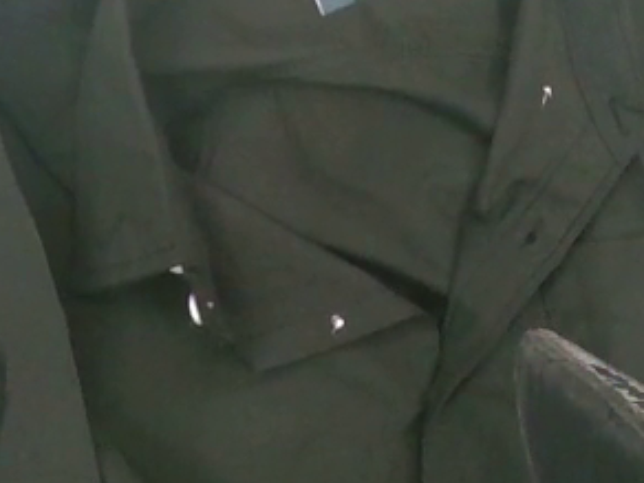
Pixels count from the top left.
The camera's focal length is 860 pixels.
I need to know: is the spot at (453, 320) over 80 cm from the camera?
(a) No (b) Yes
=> a
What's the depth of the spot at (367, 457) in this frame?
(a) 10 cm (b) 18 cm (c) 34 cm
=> c
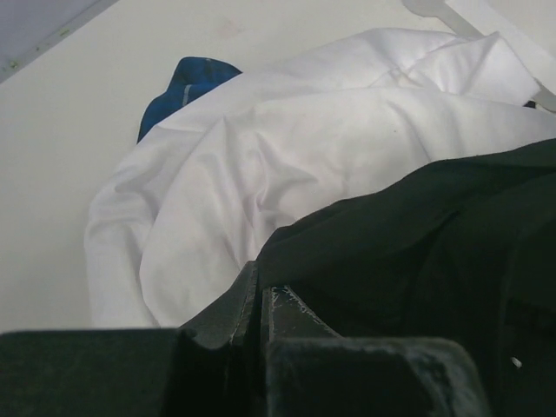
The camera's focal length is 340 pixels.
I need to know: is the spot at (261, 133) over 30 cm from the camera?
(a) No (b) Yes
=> a
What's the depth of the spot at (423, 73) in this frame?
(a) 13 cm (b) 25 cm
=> b
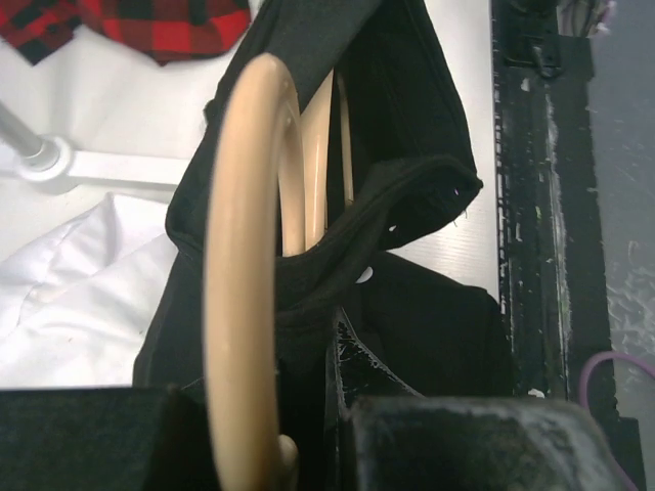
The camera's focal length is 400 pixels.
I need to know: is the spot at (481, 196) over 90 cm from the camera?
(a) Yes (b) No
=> b
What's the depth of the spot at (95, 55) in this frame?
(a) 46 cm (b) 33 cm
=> a
